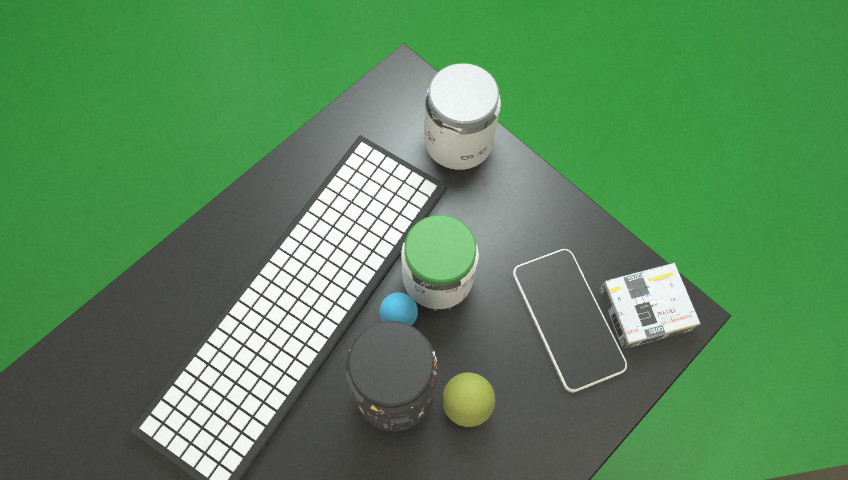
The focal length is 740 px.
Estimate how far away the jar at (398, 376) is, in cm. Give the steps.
Actual span ≈ 8.1 cm
Edge pixels: (347, 376), (435, 376)
Span in the image = 435 - 347 = 88 px
Depth = focal length · actual span / span in the image = 740 · 8.1 / 88 = 68.1 cm
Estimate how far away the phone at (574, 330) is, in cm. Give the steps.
Actual span ≈ 15.7 cm
Edge pixels: (540, 257), (598, 382)
Span in the image = √((598 - 540)² + (382 - 257)²) = 138 px
Depth = focal length · actual span / span in the image = 740 · 15.7 / 138 = 84.2 cm
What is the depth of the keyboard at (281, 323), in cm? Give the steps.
Actual span ≈ 43.1 cm
Edge pixels: (177, 466), (401, 159)
Span in the image = √((401 - 177)² + (466 - 159)²) = 380 px
Depth = focal length · actual span / span in the image = 740 · 43.1 / 380 = 83.9 cm
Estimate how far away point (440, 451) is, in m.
0.801
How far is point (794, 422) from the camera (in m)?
1.585
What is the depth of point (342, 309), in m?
0.842
